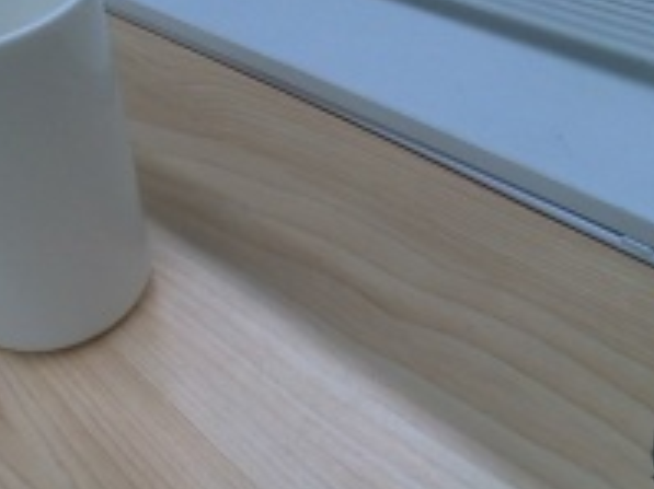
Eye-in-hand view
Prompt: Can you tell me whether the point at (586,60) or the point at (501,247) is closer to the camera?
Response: point at (501,247)

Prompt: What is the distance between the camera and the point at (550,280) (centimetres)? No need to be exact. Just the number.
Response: 24

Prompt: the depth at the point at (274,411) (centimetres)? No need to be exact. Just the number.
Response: 20

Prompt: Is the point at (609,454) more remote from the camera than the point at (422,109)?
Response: No.

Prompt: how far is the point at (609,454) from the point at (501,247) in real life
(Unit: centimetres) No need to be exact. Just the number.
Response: 8

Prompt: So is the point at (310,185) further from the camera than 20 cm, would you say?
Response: Yes.

